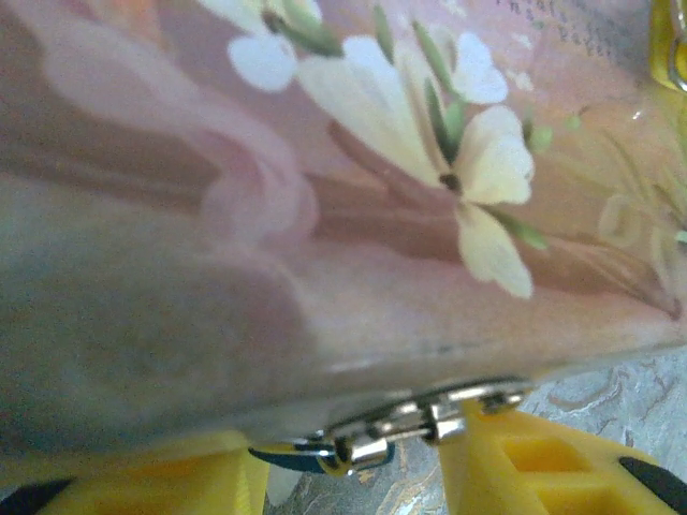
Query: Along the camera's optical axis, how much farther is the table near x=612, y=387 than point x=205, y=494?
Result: About 126 millimetres.
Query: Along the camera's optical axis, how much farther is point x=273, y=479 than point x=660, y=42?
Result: About 30 millimetres.
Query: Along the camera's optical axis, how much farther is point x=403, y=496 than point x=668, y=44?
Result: About 46 millimetres.
